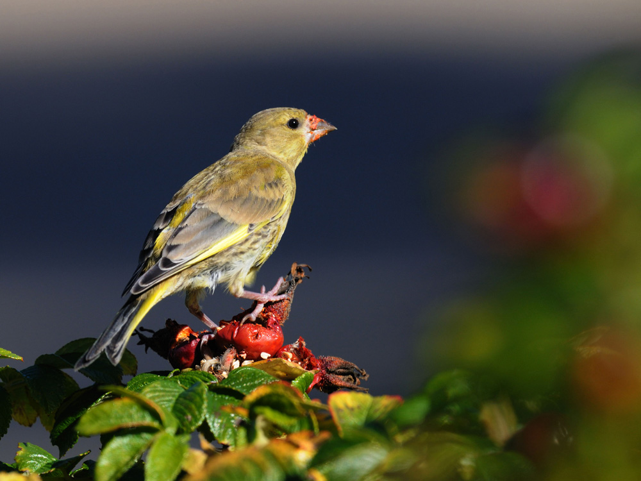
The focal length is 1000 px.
the depth at the bird in centimetres? Answer: 39.0 centimetres
Point column 57, row 391 and point column 634, row 319: which is further from the camera? Answer: point column 57, row 391
Depth-wise, how much farther is point column 257, row 205 than point column 521, row 209 in centimetres? Answer: 22.4 centimetres
Any idea how far point column 634, row 319 is from the bird at column 218, row 226 in centimetres? Answer: 23.1 centimetres
Judging from the image, how far is point column 521, row 209 from point column 257, row 205 in centimetres? Answer: 23.2 centimetres
